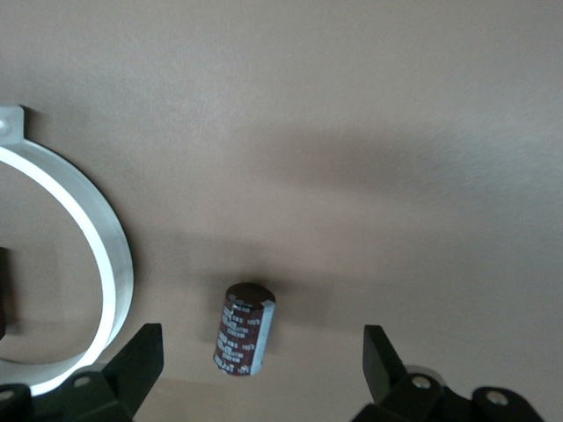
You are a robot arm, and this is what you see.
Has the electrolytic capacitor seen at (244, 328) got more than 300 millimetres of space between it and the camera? no
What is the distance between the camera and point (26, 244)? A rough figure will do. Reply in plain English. 214 millimetres, roughly.
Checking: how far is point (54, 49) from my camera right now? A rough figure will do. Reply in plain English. Maybe 185 millimetres.
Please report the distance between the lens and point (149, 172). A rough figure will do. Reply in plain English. Its depth is about 199 millimetres.
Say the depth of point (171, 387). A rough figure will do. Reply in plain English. Depth: 234 millimetres.
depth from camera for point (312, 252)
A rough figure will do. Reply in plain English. Its depth is about 206 millimetres.
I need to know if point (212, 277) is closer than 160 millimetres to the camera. no
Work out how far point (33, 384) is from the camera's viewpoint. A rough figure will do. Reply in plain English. It's about 214 millimetres away.
